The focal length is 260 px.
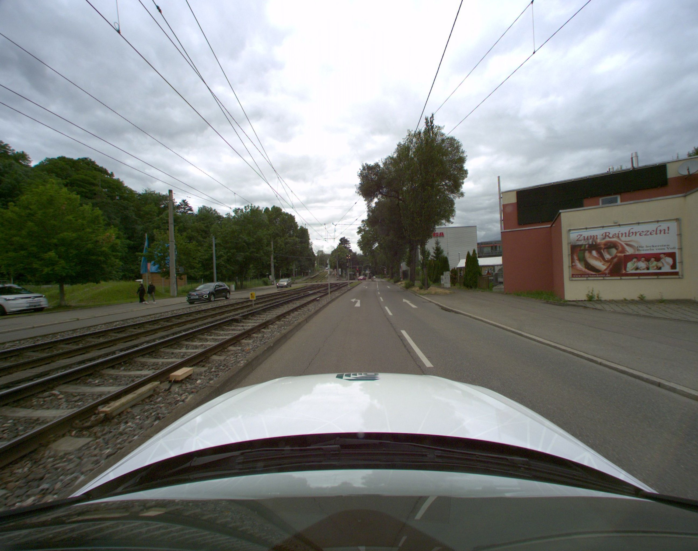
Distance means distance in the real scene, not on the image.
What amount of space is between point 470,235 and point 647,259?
188 ft

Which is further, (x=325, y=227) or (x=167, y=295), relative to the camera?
(x=167, y=295)

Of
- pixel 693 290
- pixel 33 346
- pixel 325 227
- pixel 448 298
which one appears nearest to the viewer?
pixel 33 346

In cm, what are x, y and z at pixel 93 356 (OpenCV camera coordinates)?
(-519, 163, 521)

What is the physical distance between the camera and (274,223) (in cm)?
7460

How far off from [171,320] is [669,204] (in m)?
19.7

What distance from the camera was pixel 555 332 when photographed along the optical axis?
6.54 m

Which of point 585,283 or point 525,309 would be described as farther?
point 585,283

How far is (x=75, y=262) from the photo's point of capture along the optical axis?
1708 cm

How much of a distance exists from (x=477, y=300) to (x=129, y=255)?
81.2 m

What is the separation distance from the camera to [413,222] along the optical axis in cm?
2148

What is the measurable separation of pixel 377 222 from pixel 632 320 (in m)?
38.1

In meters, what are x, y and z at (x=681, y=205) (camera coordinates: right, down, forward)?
(12.06, -2.48, 9.61)

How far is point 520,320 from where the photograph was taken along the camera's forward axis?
833cm

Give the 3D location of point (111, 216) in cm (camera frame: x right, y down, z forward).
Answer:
(-5931, -1395, 6401)

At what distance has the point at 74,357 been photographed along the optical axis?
5054 millimetres

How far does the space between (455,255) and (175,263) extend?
187 feet

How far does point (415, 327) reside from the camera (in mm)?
7880

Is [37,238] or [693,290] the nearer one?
[693,290]

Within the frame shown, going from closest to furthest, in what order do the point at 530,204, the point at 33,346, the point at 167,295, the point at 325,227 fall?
the point at 33,346 → the point at 530,204 → the point at 325,227 → the point at 167,295

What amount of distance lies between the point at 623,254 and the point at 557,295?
163 inches

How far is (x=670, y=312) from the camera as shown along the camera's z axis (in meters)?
7.73

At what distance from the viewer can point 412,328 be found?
773 cm
